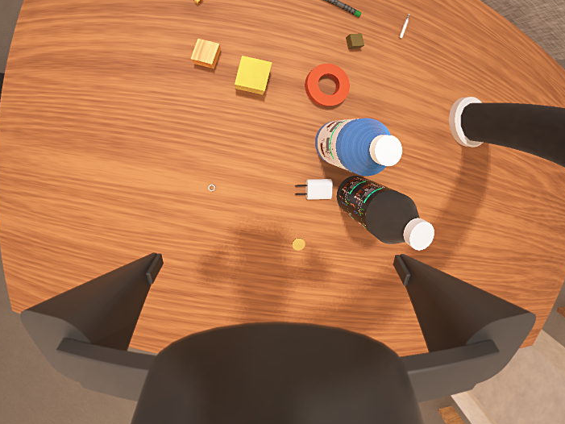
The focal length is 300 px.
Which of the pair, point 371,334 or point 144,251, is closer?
point 144,251

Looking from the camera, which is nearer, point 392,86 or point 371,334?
point 392,86

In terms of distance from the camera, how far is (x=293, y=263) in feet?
1.56

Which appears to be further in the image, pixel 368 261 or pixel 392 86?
pixel 368 261

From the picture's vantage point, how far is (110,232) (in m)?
0.42

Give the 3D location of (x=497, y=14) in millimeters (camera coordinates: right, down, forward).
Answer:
(440, -403, 399)

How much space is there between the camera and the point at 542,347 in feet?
3.35

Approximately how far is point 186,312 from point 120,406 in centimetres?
181.7

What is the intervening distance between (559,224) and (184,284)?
0.93 meters

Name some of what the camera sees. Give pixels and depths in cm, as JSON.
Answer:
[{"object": "plug", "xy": [317, 189], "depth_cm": 43.0}, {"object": "block", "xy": [205, 53], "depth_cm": 34.7}, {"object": "bottle", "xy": [358, 145], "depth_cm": 29.7}, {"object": "cube", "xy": [252, 75], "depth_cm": 35.5}, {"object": "coin", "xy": [298, 243], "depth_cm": 46.5}]

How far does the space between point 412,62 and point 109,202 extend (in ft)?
1.75

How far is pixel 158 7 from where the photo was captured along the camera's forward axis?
1.121ft

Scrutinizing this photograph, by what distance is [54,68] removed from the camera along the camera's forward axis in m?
0.34

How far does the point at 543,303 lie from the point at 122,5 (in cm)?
124.5

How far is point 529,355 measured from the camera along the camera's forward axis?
1.03 m

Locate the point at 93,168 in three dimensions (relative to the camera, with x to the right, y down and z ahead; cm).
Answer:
(-29.0, -6.6, 39.2)

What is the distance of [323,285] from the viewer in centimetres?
49.4

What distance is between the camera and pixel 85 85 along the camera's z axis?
0.36 metres
